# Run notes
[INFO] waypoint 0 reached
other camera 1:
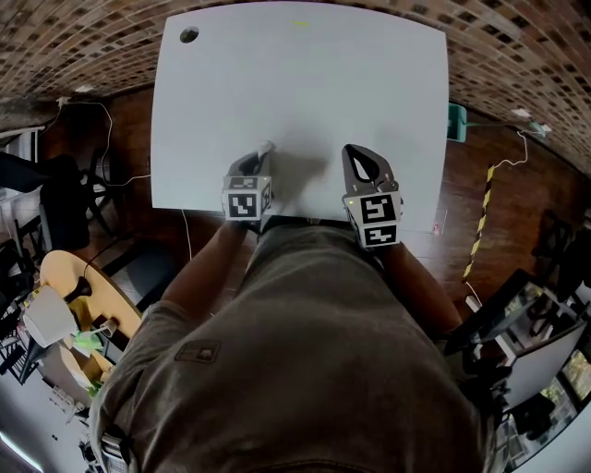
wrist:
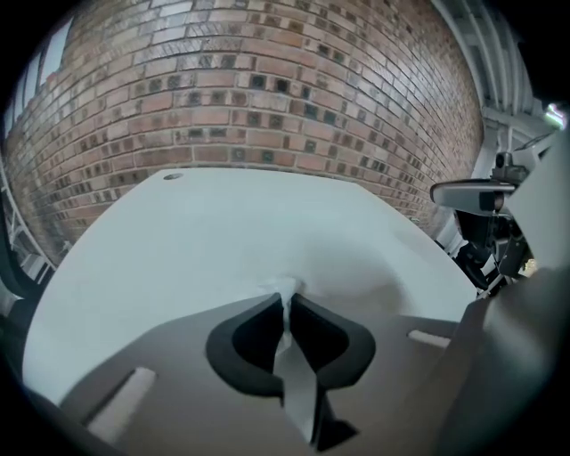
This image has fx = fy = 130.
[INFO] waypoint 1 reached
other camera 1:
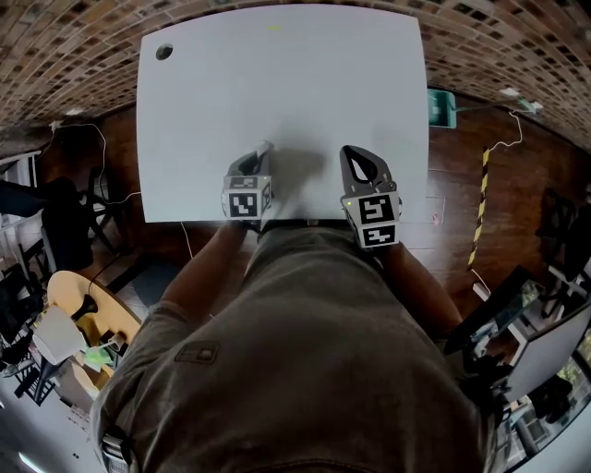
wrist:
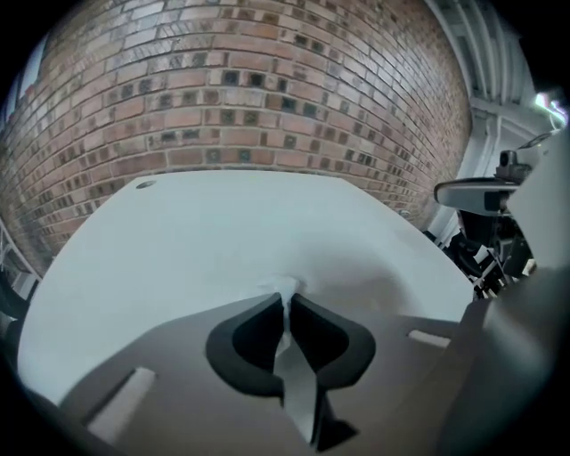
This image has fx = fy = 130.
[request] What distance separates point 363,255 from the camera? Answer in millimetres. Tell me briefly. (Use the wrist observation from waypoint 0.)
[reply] Around 180 millimetres.
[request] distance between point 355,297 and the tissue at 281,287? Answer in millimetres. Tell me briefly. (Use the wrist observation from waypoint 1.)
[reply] About 78 millimetres, straight-line.
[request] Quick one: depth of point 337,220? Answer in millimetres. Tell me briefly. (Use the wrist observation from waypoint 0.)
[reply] Depth: 247 millimetres.
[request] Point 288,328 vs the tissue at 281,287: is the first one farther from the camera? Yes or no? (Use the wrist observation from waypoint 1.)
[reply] No.
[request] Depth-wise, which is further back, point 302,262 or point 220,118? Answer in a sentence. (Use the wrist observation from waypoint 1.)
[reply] Point 220,118 sits farther back.
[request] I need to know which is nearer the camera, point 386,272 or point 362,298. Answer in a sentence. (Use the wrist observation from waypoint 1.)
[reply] Point 362,298 is the nearer one.
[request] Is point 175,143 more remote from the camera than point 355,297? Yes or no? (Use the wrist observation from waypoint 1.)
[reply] Yes.
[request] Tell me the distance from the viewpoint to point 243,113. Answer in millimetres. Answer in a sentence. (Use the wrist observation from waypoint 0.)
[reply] The camera is 330 millimetres from point 243,113.
